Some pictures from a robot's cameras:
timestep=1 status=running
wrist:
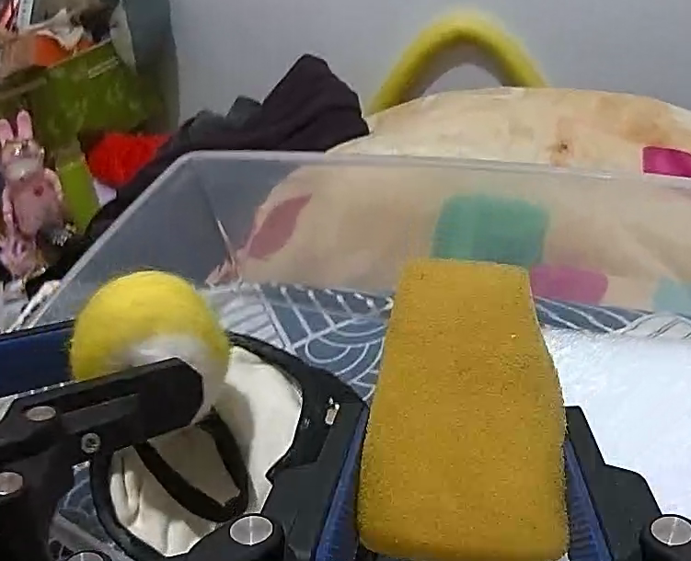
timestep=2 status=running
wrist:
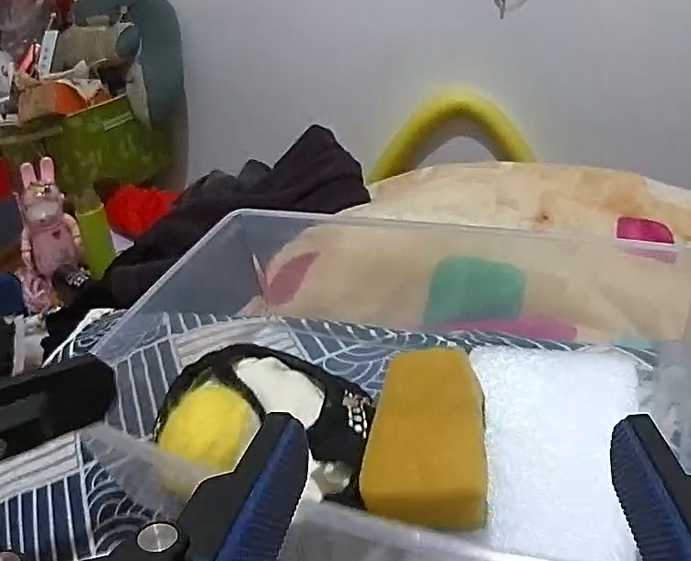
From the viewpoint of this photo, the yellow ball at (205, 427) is 0.213 m away.
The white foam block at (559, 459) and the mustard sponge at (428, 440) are 0.056 m apart.
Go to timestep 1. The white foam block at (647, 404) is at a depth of 0.144 m.
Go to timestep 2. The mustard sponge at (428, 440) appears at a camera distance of 0.178 m.
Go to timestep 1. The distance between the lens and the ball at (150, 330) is 0.146 m.
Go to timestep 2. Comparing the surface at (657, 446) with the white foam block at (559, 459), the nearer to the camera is the surface at (657, 446).
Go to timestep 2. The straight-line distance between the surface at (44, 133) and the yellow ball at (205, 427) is 1.565 m.
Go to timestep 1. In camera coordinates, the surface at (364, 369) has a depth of 0.222 m.
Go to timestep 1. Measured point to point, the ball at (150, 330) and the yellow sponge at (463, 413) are 0.086 m apart.
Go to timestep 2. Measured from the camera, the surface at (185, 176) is 1.957 m away.
